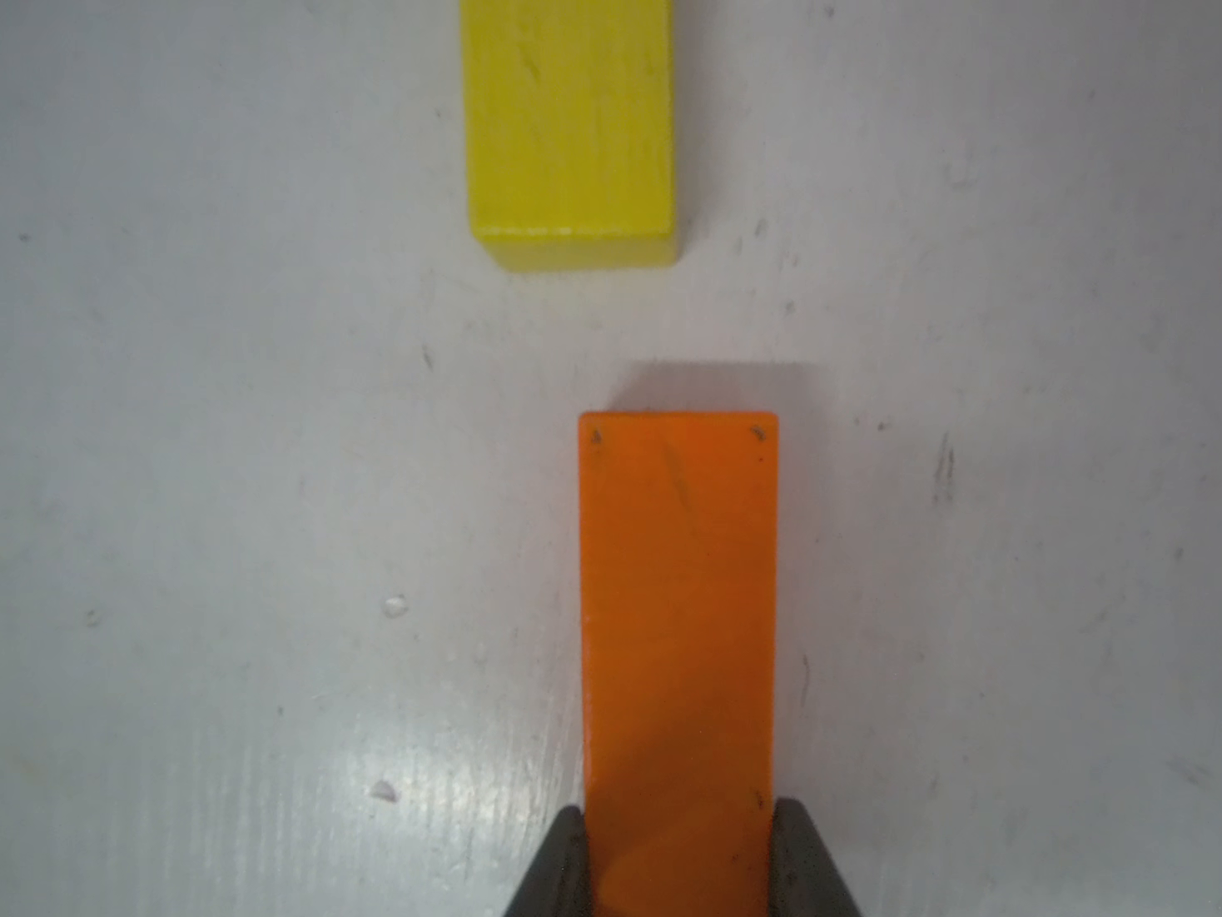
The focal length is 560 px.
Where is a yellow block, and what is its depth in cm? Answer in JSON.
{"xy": [570, 130], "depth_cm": 7.2}
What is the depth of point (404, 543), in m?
0.092
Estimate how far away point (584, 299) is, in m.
0.087
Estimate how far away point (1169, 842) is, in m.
0.092
